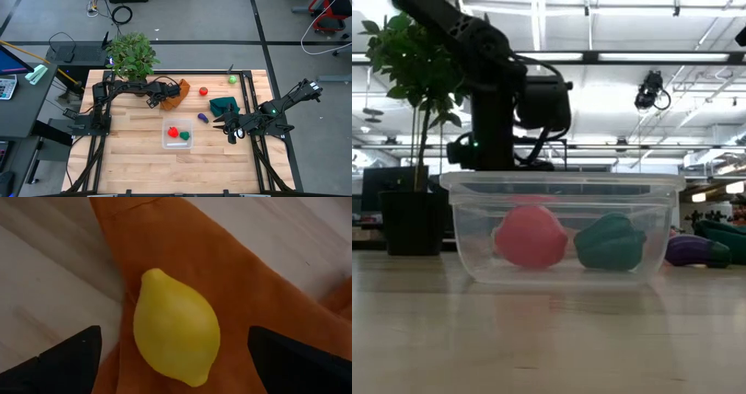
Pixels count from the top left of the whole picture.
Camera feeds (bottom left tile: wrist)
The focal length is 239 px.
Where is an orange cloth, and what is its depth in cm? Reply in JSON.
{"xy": [240, 259], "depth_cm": 13.7}
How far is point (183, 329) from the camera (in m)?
0.11
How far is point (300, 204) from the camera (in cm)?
17.9
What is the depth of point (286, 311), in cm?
13.1
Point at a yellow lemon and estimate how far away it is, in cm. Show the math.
Pixel: (176, 326)
Opposite edges: (135, 311), (219, 346)
Apparent size = sqrt((219 - 135)^2 + (346 - 311)^2) = 91 px
Physical size: about 4.6 cm
Depth = focal length * physical size / apparent size = 239 * 4.6 / 91 = 12.1 cm
